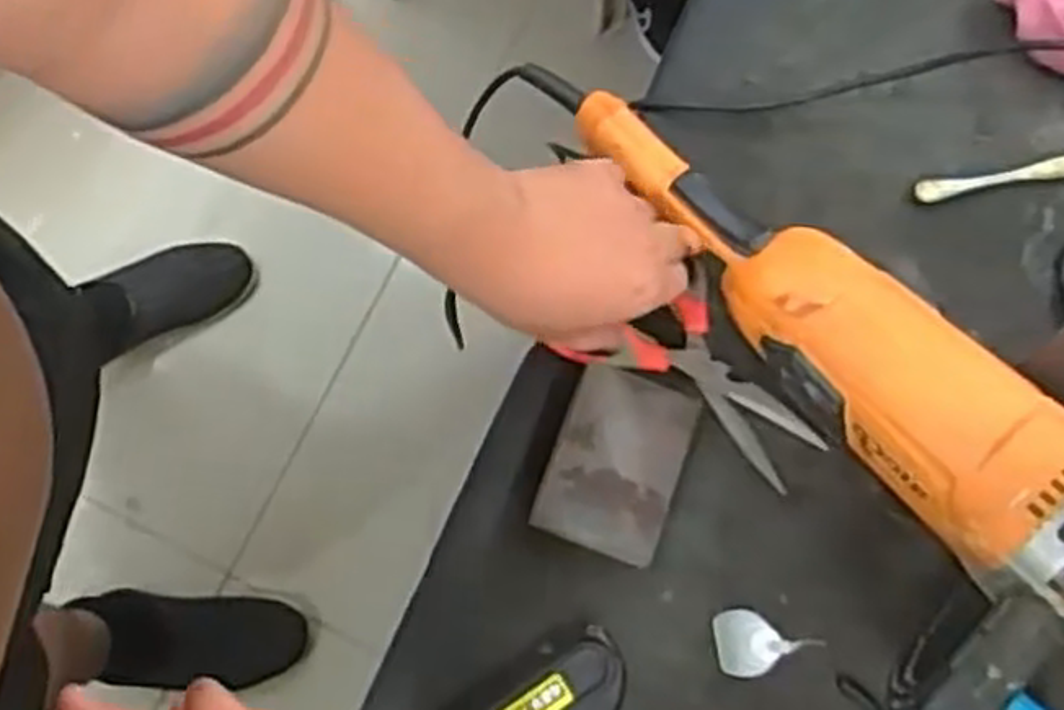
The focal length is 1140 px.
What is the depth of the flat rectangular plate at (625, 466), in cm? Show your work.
Endpoints: (650, 378), (586, 549)
True size ≈ 10.6 cm
Size in pixels = √((650 - 586)² + (549 - 378)²) = 183 px
Distance from the camera = focal length × true size / size in pixels = 1140 × 10.6 / 183 = 66.0 cm
